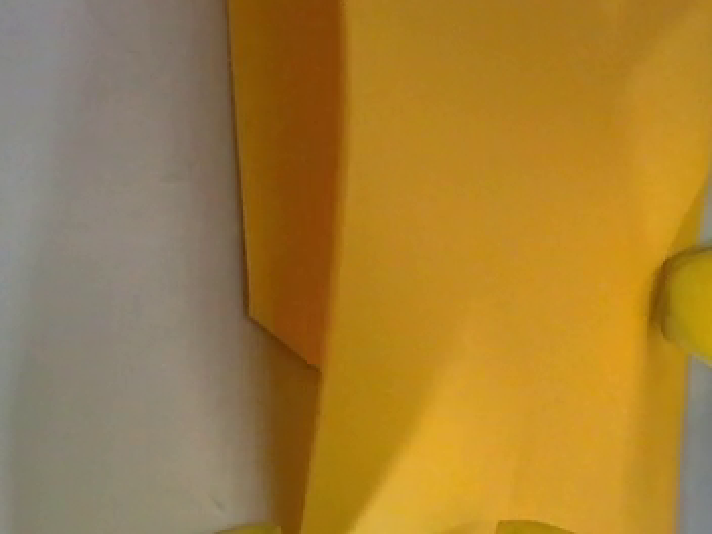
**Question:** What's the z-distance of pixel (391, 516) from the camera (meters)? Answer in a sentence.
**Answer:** The range from the camera to pixel (391, 516) is 0.11 m.

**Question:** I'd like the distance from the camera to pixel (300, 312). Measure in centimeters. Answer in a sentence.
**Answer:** From the lens, pixel (300, 312) is about 9 cm away.

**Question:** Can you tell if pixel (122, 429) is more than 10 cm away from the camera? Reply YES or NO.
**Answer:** NO

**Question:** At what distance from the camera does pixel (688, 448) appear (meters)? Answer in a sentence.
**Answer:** The range from the camera to pixel (688, 448) is 0.16 m.

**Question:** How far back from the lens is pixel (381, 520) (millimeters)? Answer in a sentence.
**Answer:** Pixel (381, 520) appears at a camera distance of 105 mm.

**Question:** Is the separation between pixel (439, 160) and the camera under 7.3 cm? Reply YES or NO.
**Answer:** NO

